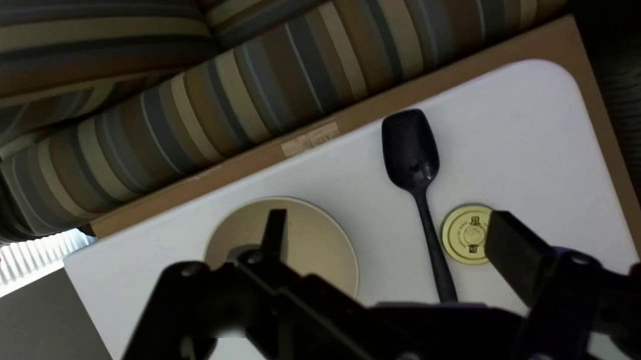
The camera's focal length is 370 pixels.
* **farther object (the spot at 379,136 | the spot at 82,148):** The spot at 82,148
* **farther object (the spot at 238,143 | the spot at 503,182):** The spot at 238,143
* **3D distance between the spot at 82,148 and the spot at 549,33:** 58 cm
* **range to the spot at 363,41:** 43 cm
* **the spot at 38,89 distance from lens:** 40 cm
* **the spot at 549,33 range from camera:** 40 cm
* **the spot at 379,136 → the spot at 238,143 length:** 19 cm
